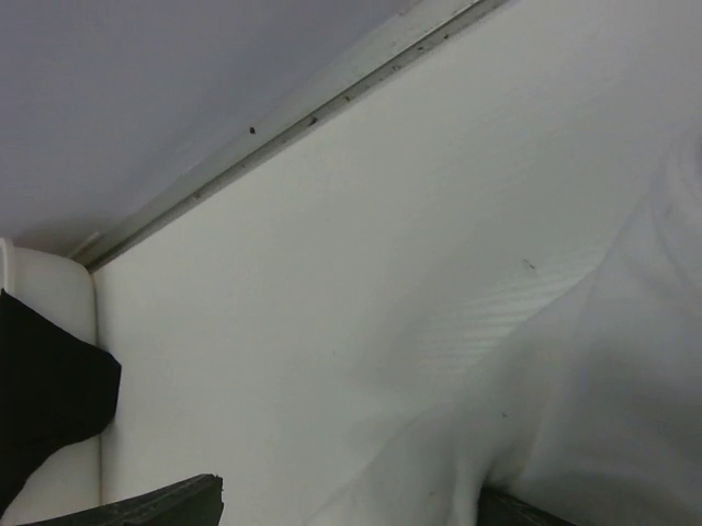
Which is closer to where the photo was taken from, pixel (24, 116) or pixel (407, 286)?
Pixel (407, 286).

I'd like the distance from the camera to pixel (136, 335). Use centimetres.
35.5 cm.

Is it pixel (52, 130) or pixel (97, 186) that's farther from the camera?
Pixel (97, 186).

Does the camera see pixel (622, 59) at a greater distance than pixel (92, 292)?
Nope.

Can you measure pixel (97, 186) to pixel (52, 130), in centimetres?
7.8 cm.

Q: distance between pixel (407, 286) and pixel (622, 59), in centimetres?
10.0 cm.

